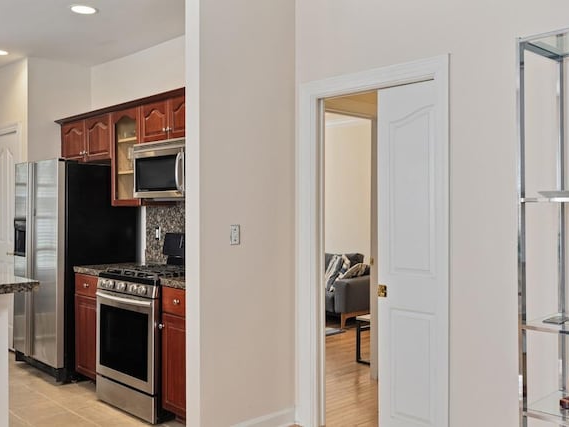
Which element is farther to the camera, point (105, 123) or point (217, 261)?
point (105, 123)

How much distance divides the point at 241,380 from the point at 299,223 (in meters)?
1.04

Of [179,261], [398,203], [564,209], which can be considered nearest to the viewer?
[564,209]

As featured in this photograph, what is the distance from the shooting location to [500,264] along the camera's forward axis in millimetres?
2793

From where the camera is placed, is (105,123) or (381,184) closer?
(381,184)

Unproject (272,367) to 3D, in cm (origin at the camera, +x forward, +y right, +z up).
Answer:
(366, -8, -97)

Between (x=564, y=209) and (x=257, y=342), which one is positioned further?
(x=257, y=342)

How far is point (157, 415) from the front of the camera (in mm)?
3805

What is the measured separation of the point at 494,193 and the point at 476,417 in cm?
110

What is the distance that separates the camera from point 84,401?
4.32 m

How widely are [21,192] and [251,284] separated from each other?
2811 mm

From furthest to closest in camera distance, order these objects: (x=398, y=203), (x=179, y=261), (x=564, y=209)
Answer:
(x=179, y=261), (x=398, y=203), (x=564, y=209)

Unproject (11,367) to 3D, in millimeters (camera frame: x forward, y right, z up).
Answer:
(5277, -2479, -1398)

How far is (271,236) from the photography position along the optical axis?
12.0 feet

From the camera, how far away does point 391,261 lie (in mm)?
3374

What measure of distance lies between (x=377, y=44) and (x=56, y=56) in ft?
11.7

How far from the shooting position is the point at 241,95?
3523mm

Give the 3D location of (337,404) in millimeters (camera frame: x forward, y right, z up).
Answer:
(4278, 388, -1397)

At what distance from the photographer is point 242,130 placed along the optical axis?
11.6ft

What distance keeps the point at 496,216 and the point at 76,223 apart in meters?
3.40

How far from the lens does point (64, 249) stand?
15.7ft

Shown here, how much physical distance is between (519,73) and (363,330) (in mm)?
4962

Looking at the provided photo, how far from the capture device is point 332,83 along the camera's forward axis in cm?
356
